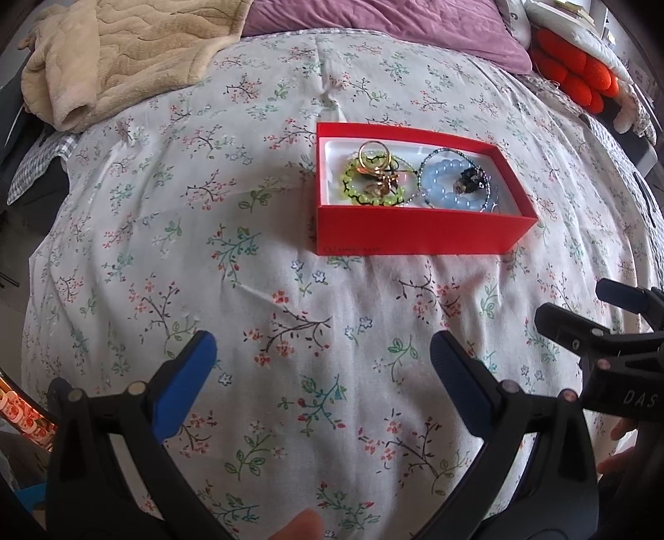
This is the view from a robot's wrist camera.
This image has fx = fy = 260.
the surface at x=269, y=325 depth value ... 167 mm
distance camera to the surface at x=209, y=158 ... 242 mm
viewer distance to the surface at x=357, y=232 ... 169 mm
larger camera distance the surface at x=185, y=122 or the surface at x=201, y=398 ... the surface at x=185, y=122
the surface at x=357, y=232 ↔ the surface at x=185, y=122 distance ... 313 mm
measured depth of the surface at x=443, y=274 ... 189 mm
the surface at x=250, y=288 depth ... 178 mm
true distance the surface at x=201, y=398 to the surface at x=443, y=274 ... 205 mm
